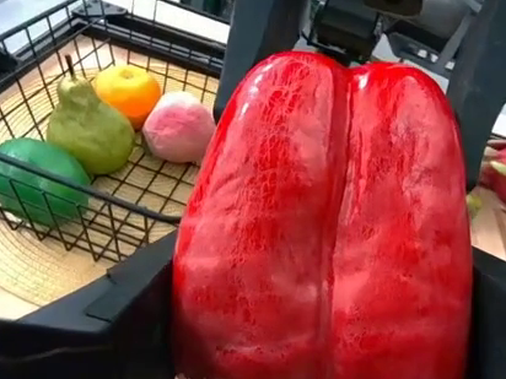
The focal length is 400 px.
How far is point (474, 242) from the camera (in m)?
0.48
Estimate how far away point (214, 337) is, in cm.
7.4
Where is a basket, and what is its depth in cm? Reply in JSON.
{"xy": [107, 28], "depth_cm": 57.4}
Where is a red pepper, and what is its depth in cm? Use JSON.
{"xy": [322, 293], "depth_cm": 7.3}
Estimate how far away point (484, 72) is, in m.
0.10
